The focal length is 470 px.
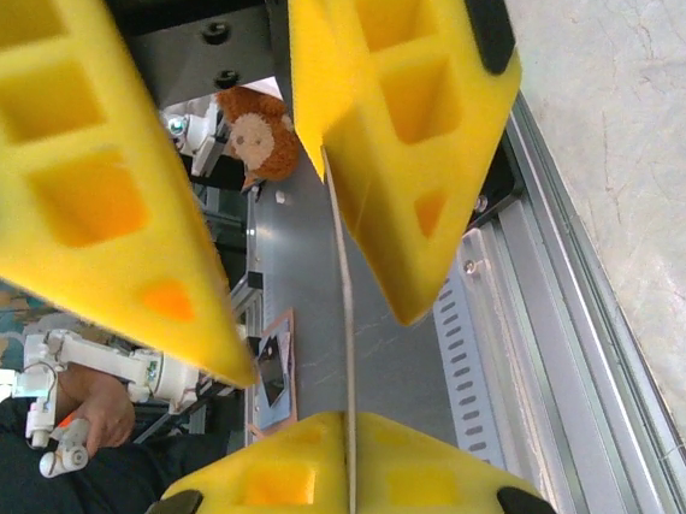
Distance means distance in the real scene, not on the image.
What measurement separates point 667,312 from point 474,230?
158 mm

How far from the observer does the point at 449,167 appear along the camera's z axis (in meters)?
0.066

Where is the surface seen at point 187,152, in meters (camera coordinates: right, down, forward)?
(-0.437, -0.294, 1.325)

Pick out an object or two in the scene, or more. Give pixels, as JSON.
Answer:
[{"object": "card", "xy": [347, 319]}]

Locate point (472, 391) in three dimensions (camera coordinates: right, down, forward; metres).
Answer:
(0.096, 0.101, 0.351)

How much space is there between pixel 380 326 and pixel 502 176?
0.190 m

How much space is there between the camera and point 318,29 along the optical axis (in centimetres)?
7.1

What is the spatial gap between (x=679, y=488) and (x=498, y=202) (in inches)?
8.04

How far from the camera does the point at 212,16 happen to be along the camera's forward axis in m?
0.103

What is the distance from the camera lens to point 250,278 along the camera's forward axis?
30.98 inches

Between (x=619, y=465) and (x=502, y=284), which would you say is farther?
(x=502, y=284)

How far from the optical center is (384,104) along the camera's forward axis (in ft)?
0.211

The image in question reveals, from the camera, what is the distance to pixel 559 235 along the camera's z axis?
0.313 m

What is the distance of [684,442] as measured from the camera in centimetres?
22.8

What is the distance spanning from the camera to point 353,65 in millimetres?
64

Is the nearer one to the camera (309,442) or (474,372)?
(309,442)

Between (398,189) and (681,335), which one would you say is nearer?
(398,189)
